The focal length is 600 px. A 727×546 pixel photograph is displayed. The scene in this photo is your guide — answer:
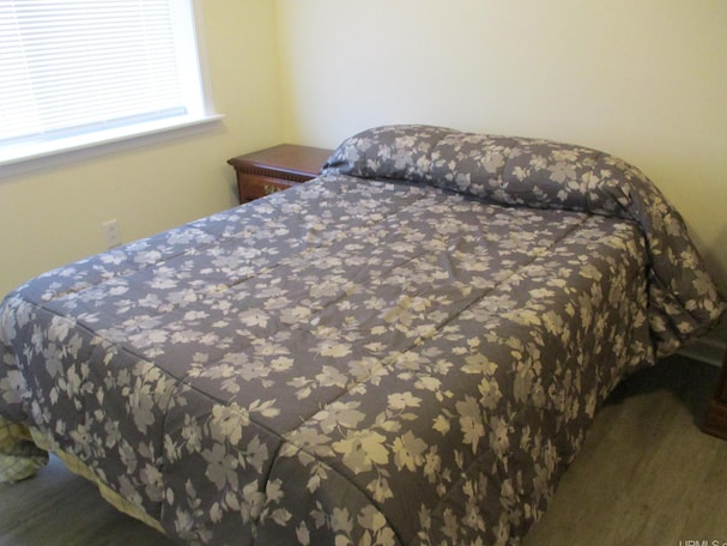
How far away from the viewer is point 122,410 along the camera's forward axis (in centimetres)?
137

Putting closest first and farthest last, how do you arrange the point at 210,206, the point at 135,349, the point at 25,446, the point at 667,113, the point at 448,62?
the point at 135,349, the point at 25,446, the point at 667,113, the point at 448,62, the point at 210,206

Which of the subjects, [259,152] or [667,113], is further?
[259,152]

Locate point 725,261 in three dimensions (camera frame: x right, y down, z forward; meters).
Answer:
(1.36, -0.04, 2.25)

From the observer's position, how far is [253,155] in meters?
3.15

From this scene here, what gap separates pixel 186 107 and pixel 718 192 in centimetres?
240

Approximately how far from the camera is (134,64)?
2.77 meters

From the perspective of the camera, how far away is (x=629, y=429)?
204cm

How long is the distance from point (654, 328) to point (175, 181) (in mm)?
2229

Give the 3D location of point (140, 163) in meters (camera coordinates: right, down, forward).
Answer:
(-1.04, -0.51, 2.80)

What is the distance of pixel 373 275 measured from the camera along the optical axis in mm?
1734

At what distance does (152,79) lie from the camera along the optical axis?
9.37ft

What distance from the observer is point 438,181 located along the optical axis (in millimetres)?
2371

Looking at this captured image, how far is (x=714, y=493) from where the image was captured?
1784 mm

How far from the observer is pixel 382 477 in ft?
3.44

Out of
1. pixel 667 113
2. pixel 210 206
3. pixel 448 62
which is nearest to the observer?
pixel 667 113

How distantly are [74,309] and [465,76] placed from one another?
1878 millimetres

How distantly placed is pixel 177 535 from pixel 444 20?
2.25 meters

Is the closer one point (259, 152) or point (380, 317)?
point (380, 317)

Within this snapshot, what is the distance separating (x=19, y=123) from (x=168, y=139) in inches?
25.0

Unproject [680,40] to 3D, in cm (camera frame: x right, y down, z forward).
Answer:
(112, -82, 211)

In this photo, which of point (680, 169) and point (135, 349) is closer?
point (135, 349)

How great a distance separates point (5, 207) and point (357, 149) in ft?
4.69
